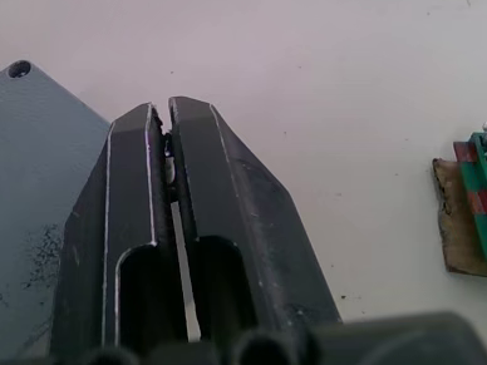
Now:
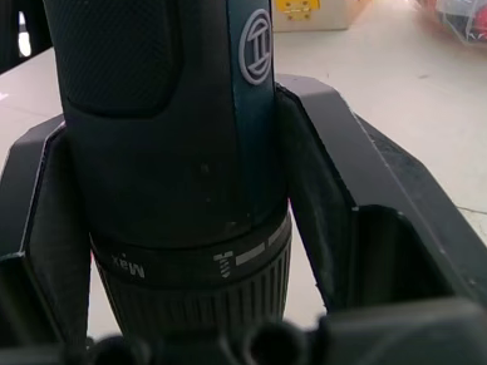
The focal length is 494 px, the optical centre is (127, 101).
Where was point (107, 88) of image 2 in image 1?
moved
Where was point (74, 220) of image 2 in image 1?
on the gripper
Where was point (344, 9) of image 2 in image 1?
out of view
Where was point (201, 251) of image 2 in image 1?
moved
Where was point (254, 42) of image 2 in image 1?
moved
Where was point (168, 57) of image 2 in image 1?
out of view
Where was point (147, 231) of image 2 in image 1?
moved
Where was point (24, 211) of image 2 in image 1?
on the gripper
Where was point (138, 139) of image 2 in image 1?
out of view
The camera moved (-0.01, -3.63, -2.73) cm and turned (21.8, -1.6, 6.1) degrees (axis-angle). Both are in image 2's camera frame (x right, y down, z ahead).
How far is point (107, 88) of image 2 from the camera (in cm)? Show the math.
Match in image 1: it moved, so can't triangulate
Estimated depth ≈ 7.1 cm
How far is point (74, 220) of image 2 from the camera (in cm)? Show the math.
Match in image 1: it moves with the camera, so can't triangulate
Estimated depth ≈ 8.1 cm
